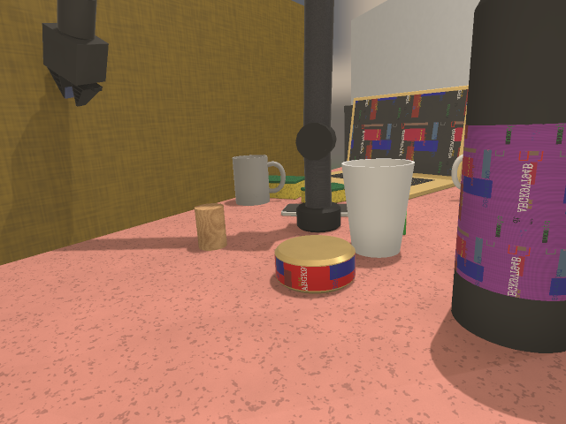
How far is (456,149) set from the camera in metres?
0.822

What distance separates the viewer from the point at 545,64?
8.02 inches

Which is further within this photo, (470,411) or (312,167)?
(312,167)

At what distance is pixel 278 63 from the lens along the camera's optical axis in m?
1.096

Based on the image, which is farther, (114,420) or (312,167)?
(312,167)

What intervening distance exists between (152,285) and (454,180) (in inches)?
22.44

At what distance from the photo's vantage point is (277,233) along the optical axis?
0.535 metres

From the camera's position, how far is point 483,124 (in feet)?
0.778

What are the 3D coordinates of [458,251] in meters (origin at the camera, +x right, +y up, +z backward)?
(0.139, -0.031, -0.278)

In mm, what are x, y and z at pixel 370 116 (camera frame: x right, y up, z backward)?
(252, 278, -1017)

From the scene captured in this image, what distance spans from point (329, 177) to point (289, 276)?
0.226 metres

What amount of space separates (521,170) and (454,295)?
11.8 centimetres

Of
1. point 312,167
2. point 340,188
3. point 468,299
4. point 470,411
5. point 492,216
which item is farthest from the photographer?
point 340,188

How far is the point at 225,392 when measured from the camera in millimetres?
222

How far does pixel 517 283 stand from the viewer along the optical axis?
0.779ft

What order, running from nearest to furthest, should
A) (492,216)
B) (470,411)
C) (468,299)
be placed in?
(470,411), (492,216), (468,299)

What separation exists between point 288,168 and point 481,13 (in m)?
0.980

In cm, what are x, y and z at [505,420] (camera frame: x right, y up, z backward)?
(12.1, -11.4, -19.1)

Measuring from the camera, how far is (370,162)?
0.463 meters

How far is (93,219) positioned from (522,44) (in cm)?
70.0

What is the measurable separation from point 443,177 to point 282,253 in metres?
0.640

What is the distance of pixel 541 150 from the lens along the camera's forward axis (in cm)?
21.4
